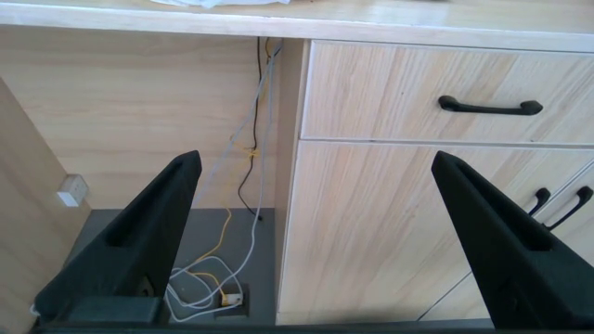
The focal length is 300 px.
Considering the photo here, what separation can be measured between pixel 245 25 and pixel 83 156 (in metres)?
1.03

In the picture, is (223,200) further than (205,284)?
Yes

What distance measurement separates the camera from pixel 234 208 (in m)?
1.28

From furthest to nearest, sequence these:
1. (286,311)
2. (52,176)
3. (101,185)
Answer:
(101,185) > (52,176) > (286,311)

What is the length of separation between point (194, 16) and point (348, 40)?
13.9cm

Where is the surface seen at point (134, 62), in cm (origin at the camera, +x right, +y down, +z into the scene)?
(-42.7, -30.0, 81.6)

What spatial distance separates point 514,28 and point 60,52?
0.96m

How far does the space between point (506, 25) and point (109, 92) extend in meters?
0.94

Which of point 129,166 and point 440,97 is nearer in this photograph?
point 440,97

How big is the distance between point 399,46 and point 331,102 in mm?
87

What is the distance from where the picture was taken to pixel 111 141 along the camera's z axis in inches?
39.69

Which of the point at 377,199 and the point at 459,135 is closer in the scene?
the point at 459,135

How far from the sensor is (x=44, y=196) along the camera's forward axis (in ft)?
3.21

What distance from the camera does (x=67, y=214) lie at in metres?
1.08

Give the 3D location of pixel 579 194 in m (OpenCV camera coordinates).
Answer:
(0.444, 0.027, 0.489)

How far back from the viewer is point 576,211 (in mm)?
508

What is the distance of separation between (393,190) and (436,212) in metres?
0.11

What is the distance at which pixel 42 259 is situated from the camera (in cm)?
98.0

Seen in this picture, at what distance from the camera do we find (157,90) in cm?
87.9

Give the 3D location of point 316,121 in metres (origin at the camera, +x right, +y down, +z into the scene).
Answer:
(0.023, -0.064, 0.362)

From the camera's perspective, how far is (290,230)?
53.9 centimetres

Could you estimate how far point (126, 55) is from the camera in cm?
80.3

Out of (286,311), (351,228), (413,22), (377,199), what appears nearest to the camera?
(413,22)
